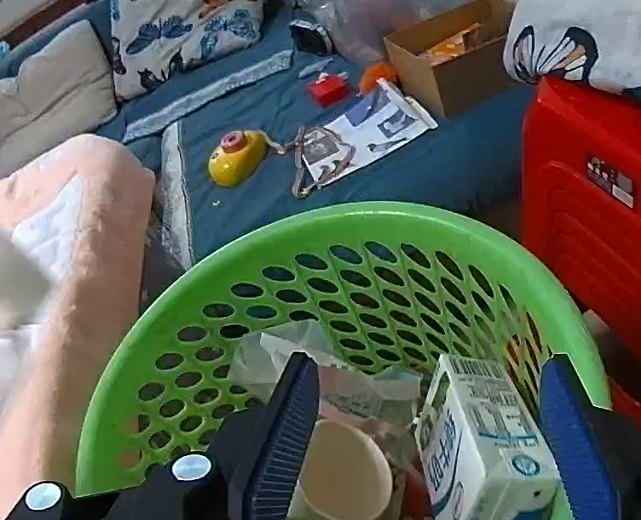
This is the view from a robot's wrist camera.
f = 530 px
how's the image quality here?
it's reasonably well lit but a bit soft, with fine details looking smudged.
Range to the spot at [235, 91]? Use mm. Just the number.
1317
camera to the spot at [637, 17] longer than camera to the spot at [314, 10]? (yes/no)
no
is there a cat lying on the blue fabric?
no, there's no cat on the blue fabric.
If I'm looking through this camera, how far away is the spot at [25, 455]? Use mm. Just the number.
268
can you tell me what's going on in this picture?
a gripper is reaching into a green plastic basket holding a carton, a cup and some clear plastic, with a blue-covered seat or bed full of odds and ends behind it and a red case-like object on the right.
Let me know how far beyond the spot at [438, 476] the green perforated plastic basket near [220, 270] sits along the viewing direction. Use mm. Just the number.
66
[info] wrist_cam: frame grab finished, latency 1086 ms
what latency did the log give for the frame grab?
the log gave a latency of 1086 ms.
